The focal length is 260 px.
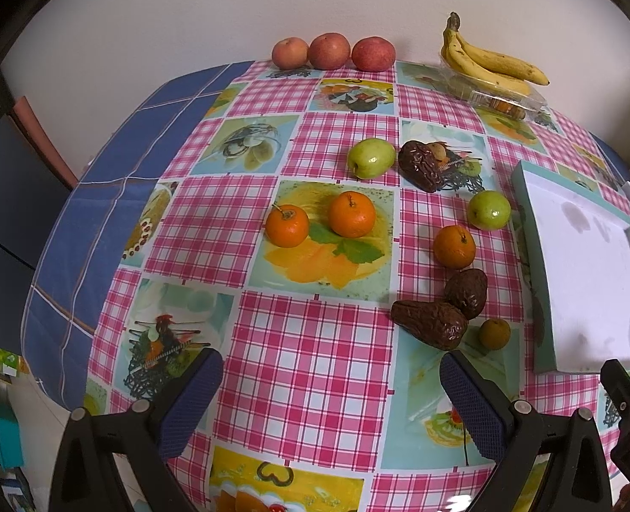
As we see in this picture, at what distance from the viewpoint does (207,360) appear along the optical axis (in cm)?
9.0

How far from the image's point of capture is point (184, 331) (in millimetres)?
199

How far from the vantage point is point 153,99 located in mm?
458

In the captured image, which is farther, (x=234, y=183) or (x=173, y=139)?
(x=173, y=139)

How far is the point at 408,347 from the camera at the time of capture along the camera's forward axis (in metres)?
0.175

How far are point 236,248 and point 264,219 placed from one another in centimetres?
3.8

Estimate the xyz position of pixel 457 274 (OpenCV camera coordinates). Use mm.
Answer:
(108, 13, 177)

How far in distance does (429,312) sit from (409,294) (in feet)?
0.117

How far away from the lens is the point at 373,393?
16.2 centimetres

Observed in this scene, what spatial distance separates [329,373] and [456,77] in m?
0.431

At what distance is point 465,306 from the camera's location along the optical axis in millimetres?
161

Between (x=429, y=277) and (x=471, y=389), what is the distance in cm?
13.8

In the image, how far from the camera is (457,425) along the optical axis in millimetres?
141

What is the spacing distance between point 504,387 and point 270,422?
18.5 centimetres

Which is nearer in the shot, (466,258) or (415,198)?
(466,258)

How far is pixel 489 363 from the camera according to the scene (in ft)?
0.524

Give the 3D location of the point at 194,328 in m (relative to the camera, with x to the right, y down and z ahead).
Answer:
(-0.103, 0.060, 0.199)

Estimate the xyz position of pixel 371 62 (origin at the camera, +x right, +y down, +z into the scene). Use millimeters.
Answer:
(91, -339, 356)

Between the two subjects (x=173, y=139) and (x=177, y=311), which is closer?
(x=177, y=311)

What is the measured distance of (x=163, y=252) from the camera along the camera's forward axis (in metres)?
0.238

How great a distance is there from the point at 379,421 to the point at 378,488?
0.055 meters

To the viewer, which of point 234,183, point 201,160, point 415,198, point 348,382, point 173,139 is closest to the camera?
point 348,382

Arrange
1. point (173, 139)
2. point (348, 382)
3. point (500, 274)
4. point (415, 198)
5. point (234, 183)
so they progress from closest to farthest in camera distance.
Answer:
point (348, 382), point (500, 274), point (415, 198), point (234, 183), point (173, 139)
